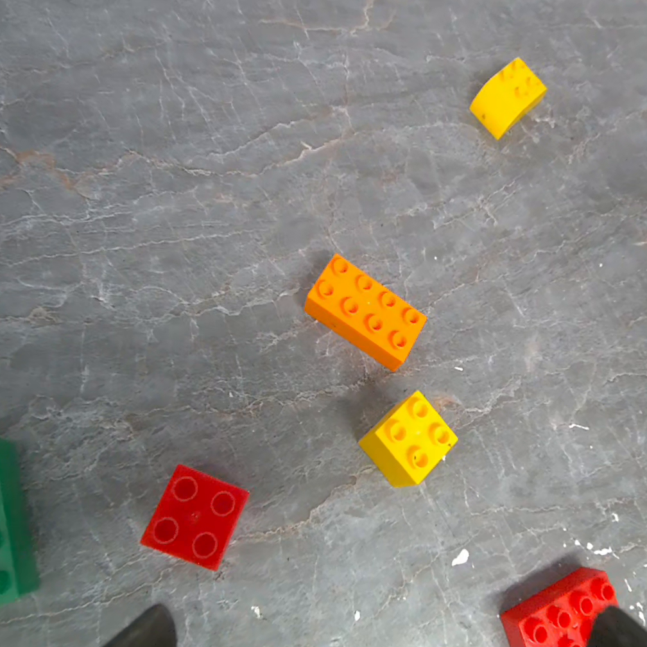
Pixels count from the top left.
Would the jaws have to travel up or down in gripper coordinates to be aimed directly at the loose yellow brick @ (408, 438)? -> down
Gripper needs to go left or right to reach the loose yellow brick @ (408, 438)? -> right
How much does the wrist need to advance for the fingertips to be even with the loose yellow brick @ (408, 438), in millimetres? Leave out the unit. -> 111
